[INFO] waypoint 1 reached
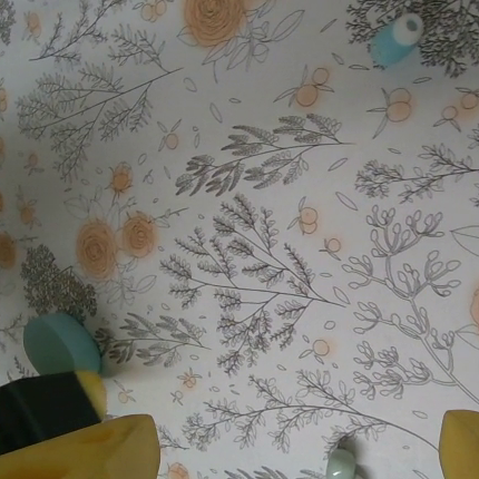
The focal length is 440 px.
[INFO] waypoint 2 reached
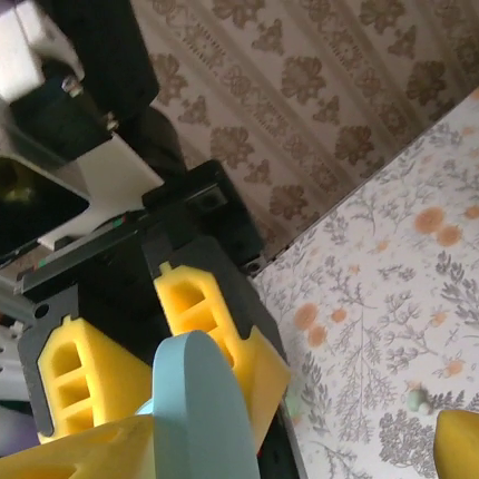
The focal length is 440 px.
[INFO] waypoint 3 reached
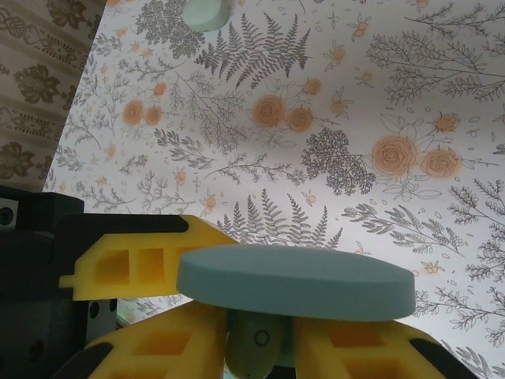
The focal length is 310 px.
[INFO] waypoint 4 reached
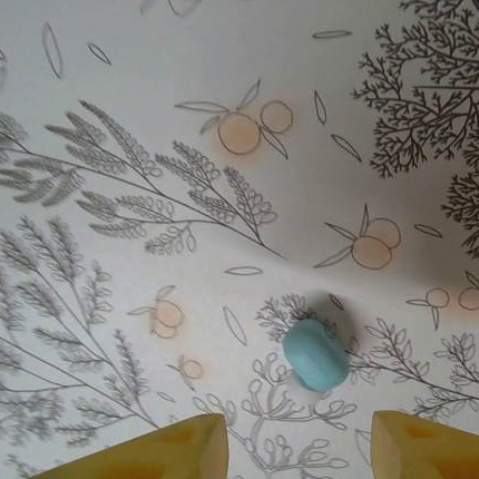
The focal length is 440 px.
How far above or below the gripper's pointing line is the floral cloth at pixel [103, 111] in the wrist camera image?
6.0 centimetres up
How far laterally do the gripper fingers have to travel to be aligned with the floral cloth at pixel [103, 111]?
5.4 centimetres left
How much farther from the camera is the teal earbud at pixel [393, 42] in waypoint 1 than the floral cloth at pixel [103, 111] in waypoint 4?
6.0 centimetres
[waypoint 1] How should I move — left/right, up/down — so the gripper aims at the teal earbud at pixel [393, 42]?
4.2 centimetres right, then 8.0 centimetres up
